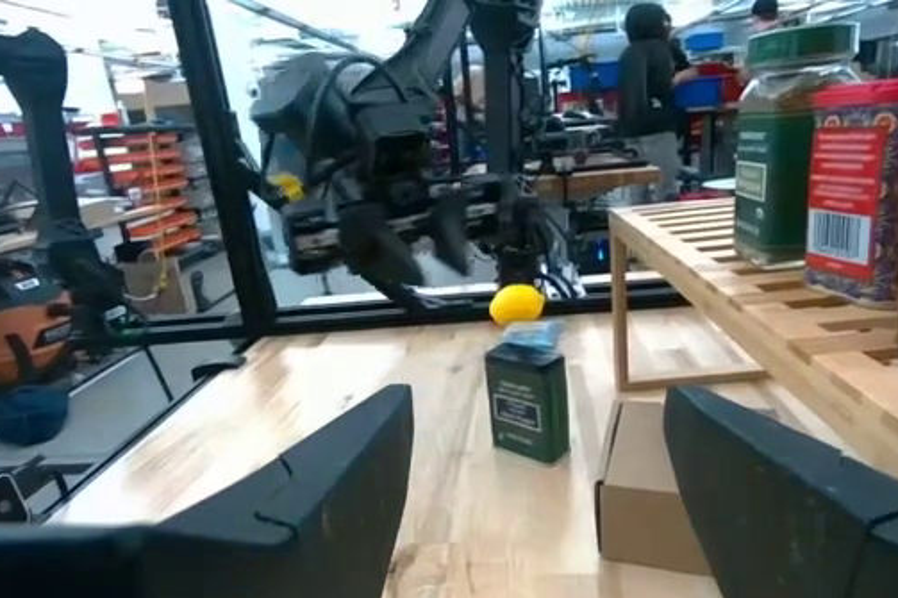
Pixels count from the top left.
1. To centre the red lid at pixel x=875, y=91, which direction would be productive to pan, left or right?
Right
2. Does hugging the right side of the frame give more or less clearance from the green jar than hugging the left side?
Less
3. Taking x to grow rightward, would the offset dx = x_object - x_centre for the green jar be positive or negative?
Positive
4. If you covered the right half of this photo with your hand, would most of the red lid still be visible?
No
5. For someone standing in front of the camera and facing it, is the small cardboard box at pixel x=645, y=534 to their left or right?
Left
